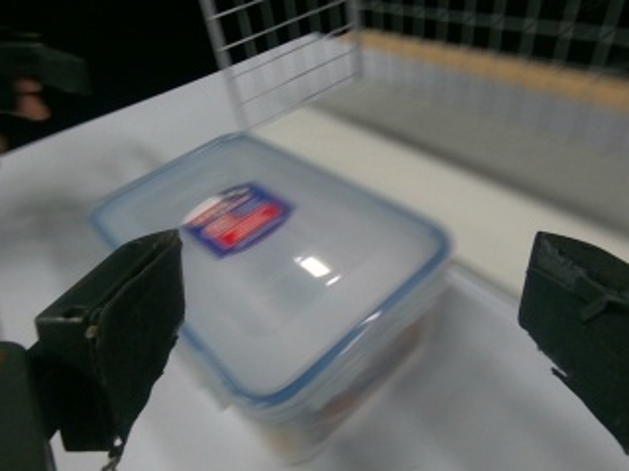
### How far is the container @ 278,295 to point 344,350? Tell me briefly.
approx 42 mm

### Tell me by how much point 356,152 is farther from the camera than the container @ 278,295. Tell me briefly.
179 mm farther.

### Could you estimate how far point 138,228 is from the camera? Tell me briefly.
Close to 237 mm.

### is point 411,267 closer than 100 mm to the camera
No

### Let me know the depth of point 519,338. Answer in a sentence.
The camera is 228 mm from point 519,338.

